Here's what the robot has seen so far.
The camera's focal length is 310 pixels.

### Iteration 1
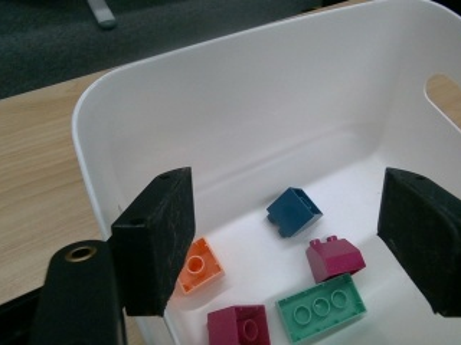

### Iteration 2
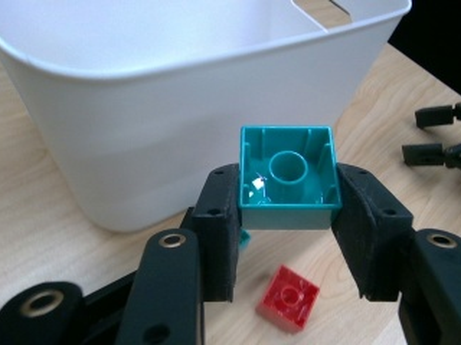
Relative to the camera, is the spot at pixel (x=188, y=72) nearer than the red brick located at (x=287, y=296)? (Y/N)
Y
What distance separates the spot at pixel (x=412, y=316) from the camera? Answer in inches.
2.5
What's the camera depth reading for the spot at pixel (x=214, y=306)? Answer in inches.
8.4
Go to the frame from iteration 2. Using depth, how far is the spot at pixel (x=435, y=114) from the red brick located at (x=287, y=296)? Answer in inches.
11.6
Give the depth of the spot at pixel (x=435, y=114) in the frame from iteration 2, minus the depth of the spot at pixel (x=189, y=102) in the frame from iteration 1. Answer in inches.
5.9
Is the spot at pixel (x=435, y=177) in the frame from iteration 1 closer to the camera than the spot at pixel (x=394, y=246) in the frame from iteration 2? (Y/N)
N
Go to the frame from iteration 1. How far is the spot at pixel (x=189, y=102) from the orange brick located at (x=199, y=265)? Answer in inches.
4.7
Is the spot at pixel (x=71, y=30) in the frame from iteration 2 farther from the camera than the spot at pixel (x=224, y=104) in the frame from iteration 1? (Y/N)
Y
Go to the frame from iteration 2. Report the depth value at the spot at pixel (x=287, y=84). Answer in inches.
7.0
